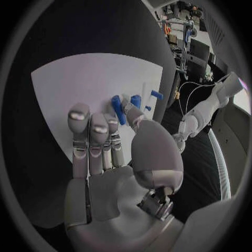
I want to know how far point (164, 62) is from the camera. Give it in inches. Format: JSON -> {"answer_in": 10.1}
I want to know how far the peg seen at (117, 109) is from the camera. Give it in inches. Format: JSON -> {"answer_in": 5.5}
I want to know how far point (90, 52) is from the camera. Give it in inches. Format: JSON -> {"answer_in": 2.9}
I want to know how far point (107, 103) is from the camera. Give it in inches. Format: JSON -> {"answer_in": 5.3}
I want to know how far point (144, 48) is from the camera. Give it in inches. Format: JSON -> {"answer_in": 5.5}
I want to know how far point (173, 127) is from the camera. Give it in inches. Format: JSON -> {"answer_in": 60.7}
